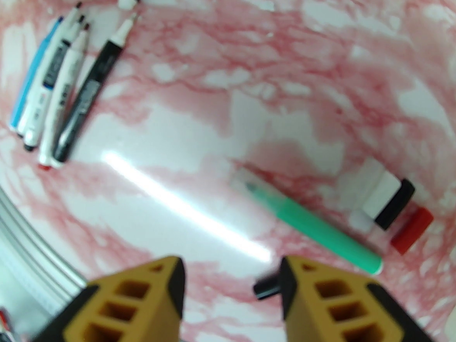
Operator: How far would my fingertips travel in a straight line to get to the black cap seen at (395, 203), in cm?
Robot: 12.1
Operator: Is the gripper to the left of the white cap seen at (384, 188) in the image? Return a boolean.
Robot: True
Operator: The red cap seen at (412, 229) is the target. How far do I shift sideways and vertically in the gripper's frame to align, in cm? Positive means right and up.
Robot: 12.9, -3.8
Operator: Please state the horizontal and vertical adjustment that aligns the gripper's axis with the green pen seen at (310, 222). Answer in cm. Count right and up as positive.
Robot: 4.8, -3.3
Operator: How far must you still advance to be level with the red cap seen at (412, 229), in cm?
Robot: 4.2
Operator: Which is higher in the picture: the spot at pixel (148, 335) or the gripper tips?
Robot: The gripper tips
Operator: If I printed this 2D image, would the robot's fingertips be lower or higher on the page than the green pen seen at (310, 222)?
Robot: Lower
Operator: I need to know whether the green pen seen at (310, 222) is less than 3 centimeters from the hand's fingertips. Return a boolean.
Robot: False
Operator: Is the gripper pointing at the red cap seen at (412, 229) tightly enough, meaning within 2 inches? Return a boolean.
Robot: False
